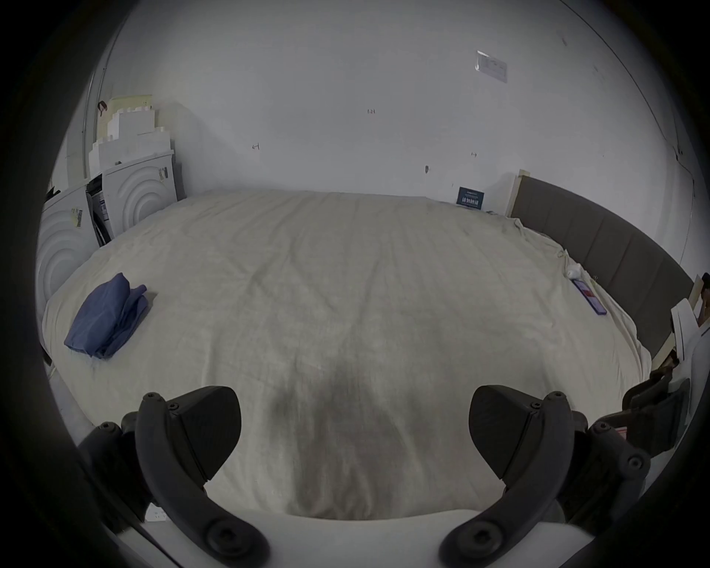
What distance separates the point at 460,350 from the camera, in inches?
10.3 inches
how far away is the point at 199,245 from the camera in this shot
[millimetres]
431 millimetres
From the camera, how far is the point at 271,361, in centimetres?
22.5 centimetres
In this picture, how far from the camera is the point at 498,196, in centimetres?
104.1 centimetres
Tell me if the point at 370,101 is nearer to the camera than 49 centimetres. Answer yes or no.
No
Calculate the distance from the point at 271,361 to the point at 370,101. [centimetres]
119.8 centimetres
